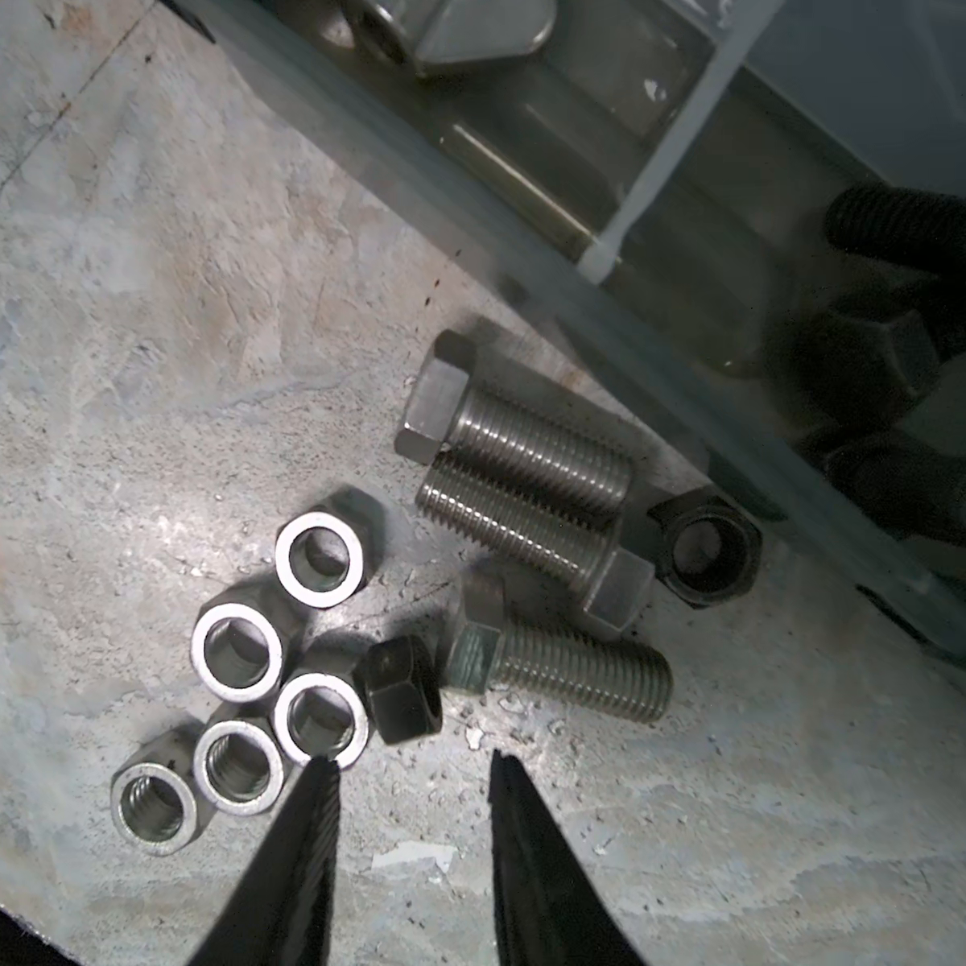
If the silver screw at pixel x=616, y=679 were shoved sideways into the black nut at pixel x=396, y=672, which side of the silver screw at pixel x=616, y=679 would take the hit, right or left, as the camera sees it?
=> left
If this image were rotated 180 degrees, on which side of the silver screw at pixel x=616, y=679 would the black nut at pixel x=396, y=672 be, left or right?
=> right
